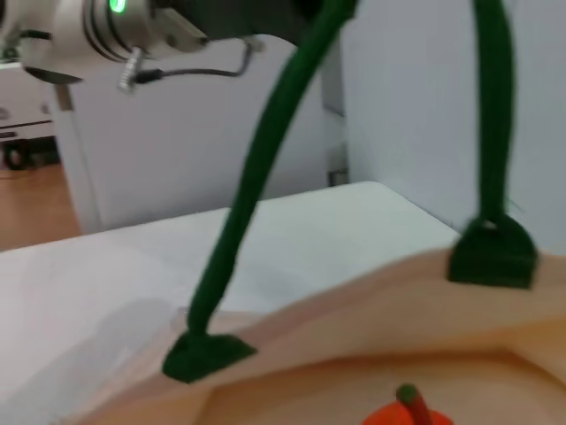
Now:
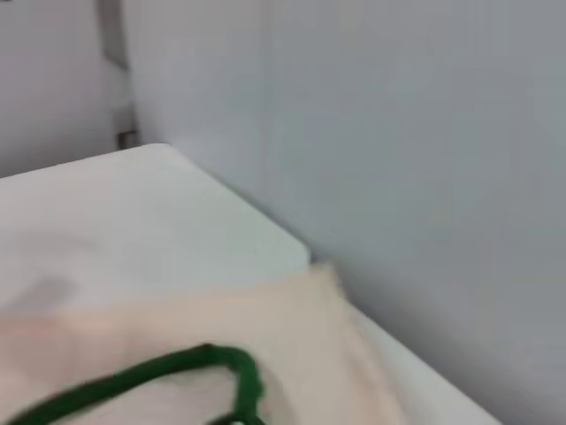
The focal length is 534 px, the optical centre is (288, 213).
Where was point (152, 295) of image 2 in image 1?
hidden
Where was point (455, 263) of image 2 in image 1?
out of view
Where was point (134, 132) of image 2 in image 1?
[345, 171]
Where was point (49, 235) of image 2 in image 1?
[278, 259]
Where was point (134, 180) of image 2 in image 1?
[349, 214]
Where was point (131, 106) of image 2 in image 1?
[344, 147]
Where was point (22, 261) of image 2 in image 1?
[256, 279]
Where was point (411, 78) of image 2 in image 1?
out of view
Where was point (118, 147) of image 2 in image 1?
[329, 185]
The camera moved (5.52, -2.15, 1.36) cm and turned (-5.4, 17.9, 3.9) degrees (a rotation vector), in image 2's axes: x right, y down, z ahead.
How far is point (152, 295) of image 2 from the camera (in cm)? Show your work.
In image 1: hidden, so can't triangulate
Depth by eye ~ 49.2 cm
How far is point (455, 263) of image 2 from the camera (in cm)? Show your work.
In image 1: out of view, so can't triangulate
Depth by eye ~ 39.4 cm
